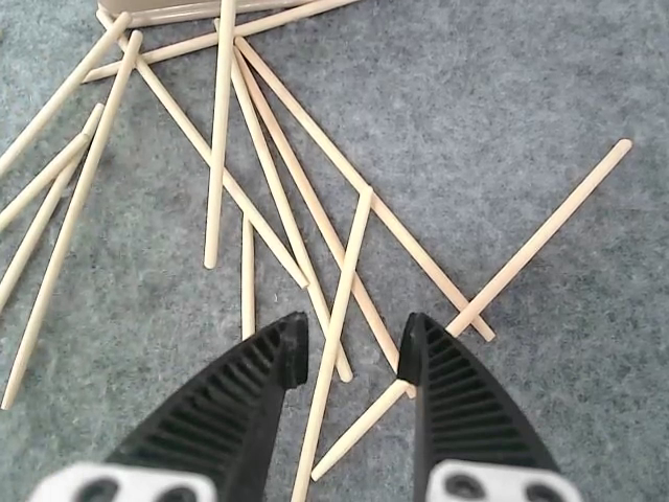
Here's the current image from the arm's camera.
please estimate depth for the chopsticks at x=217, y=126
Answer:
7.7 inches
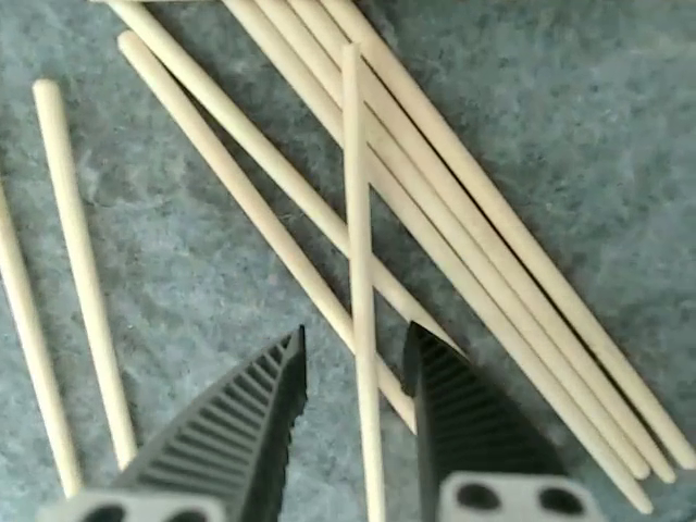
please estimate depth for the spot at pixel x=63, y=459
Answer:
6.2 inches
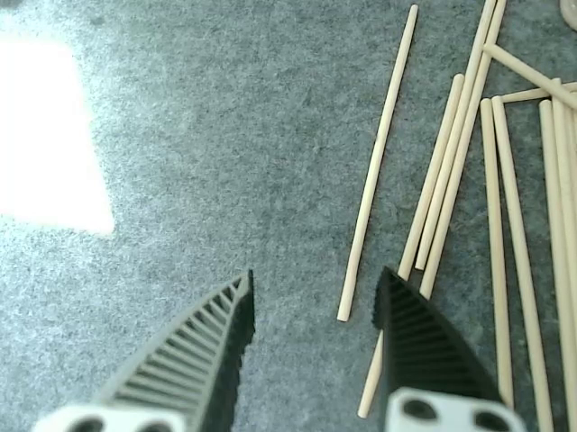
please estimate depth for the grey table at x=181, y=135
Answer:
10.1 inches
